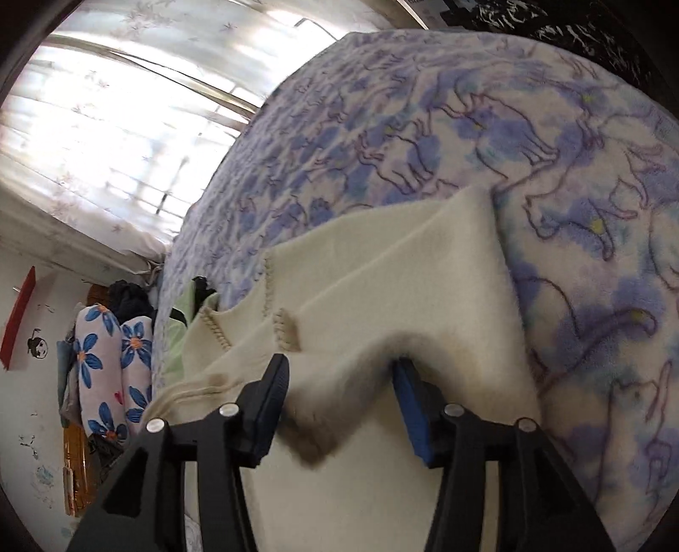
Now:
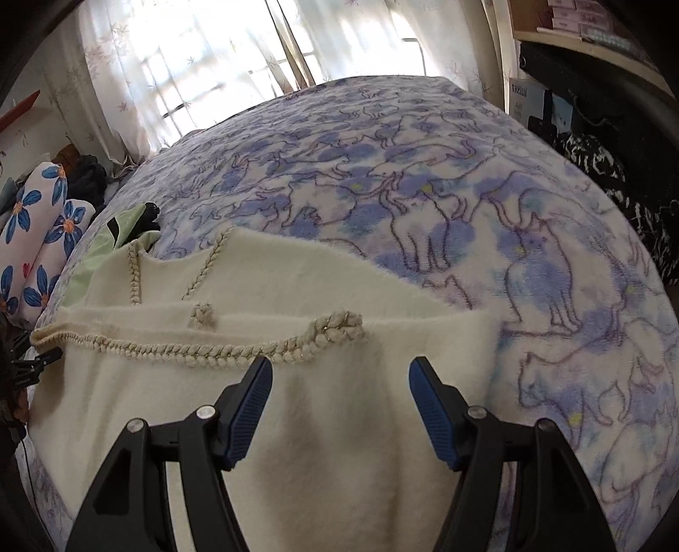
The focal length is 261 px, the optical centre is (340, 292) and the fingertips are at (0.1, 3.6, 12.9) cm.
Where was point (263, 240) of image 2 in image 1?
[297, 243]
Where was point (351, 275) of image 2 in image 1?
[369, 224]
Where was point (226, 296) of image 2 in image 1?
[294, 296]
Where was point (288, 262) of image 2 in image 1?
[323, 245]
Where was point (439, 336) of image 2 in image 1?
[447, 224]
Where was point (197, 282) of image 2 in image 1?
[267, 303]
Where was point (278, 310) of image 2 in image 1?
[334, 279]
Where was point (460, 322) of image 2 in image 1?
[456, 204]
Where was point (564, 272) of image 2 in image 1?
[520, 121]
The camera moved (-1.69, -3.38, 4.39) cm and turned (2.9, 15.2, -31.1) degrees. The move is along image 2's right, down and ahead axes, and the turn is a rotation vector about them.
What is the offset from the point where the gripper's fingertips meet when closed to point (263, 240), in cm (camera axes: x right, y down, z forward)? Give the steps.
In image 1: (297, 243)
Lens distortion: small
Corrected for the turn = (297, 243) rotated by (-2.9, -15.2, 31.1) degrees = (256, 218)
Shift in y = 218 - 240 = -22 px
Pixels from centre = 218 - 292 = -74 px
Depth = (focal length × move down - pixels from centre × move ahead) / shift = (261 × (-3.38) - (-74) × 4.39) / (-22) = (-882.18 - (-324.86)) / (-22) = -557.32 / (-22) = 25.3 cm
Right of the camera ≈ -7.9 cm
Down from the camera ≈ -5.3 cm
Offset = (right, down, depth) - fingertips = (-7.9, -5.3, 25.3) - (0.1, 3.6, 12.9) = (-8.0, -8.9, 12.4) cm
Between the fingers? no
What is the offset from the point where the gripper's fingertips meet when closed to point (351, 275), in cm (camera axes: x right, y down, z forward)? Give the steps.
In image 1: (369, 224)
Lens distortion: small
Corrected for the turn = (369, 224) rotated by (-2.9, -15.2, 31.1) degrees = (330, 244)
Shift in y = 244 - 275 = -31 px
Pixels from centre = 244 - 292 = -48 px
Depth = (focal length × move down - pixels from centre × move ahead) / shift = (261 × (-3.38) - (-48) × 4.39) / (-31) = (-882.18 - (-210.72)) / (-31) = -671.46 / (-31) = 21.7 cm
Right of the camera = (x - centre x) × depth / focal length = (351 - 340) × 21.7 / 261 = 0.9 cm
Down from the camera = (y - centre y) × depth / focal length = (275 - 292) × 21.7 / 261 = -1.4 cm
Offset = (right, down, depth) - fingertips = (0.9, -1.4, 21.7) - (0.1, 3.6, 12.9) = (0.8, -5.0, 8.8) cm
Between the fingers? no
